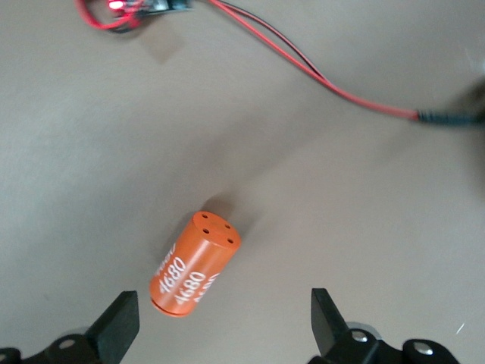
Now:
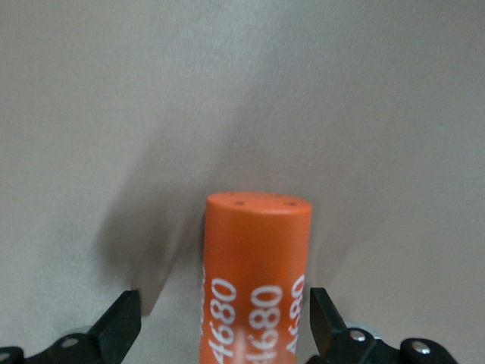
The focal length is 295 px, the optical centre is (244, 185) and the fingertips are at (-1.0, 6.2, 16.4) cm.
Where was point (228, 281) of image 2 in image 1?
[183, 262]
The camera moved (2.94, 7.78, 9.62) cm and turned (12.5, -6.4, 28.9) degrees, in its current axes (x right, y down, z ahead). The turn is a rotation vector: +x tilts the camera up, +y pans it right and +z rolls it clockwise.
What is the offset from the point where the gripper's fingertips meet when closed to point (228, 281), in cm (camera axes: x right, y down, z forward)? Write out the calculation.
Match in image 1: (183, 262)
Lens distortion: small
Corrected for the turn = (183, 262) rotated by (-12.5, 6.4, -28.9) degrees = (276, 346)
Parallax in y = 346 − 281 = 65 px
Pixels from centre = 346 − 185 = 161 px
Depth = (focal length × move down − pixels from centre × move ahead) / parallax = (295 × 7.78 − 161 × 9.62) / 65 = (2295.1 − 1548.82) / 65 = 746.28 / 65 = 11.5 cm
Right of the camera = (x − centre x) × depth / focal length = (228 − 244) × 11.5 / 295 = -0.6 cm
Down from the camera = (y − centre y) × depth / focal length = (281 − 185) × 11.5 / 295 = 3.7 cm
From the fingertips = (right, down, depth) − fingertips = (-0.6, 3.7, 11.5) − (-1.0, 6.2, 16.4) = (0.4, -2.5, -4.9) cm
Between the fingers? no
